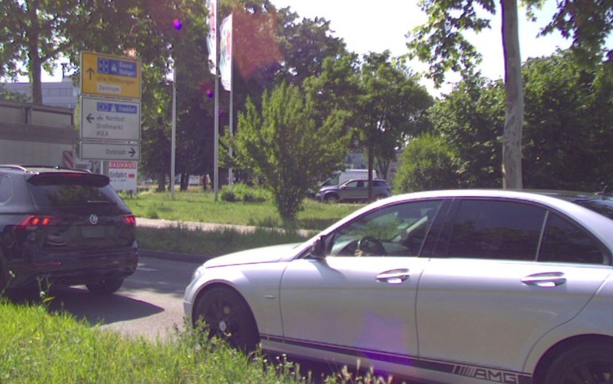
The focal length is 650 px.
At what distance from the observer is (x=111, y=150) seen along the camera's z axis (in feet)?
58.9

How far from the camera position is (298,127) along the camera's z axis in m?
24.0

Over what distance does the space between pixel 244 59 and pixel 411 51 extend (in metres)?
43.1

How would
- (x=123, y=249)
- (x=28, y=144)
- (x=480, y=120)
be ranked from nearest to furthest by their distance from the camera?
(x=123, y=249), (x=28, y=144), (x=480, y=120)

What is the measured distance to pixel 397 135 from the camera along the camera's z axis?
2963 centimetres

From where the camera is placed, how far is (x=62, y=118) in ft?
47.8

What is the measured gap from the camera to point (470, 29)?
576 inches

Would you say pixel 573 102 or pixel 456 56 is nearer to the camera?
pixel 456 56

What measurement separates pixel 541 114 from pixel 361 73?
49.5ft

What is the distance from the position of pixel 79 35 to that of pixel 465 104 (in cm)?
1240

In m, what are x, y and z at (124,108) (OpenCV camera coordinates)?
(-5.22, -2.32, 18.23)

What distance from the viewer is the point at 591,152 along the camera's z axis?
58.3ft

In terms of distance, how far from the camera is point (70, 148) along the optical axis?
1460cm

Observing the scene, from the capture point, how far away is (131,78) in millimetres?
18371

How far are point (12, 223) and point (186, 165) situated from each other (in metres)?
54.7

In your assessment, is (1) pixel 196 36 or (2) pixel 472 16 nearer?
(2) pixel 472 16

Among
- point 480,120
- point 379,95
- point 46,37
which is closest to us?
point 480,120

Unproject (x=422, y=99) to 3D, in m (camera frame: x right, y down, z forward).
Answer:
(5.03, -3.98, 29.51)

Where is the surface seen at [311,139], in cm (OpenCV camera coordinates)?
(13, -187, 2409)

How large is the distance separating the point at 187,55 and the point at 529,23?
9408 mm

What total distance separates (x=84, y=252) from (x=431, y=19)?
10.6 m

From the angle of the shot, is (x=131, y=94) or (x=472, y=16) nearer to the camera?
(x=472, y=16)

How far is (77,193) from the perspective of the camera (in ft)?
24.8
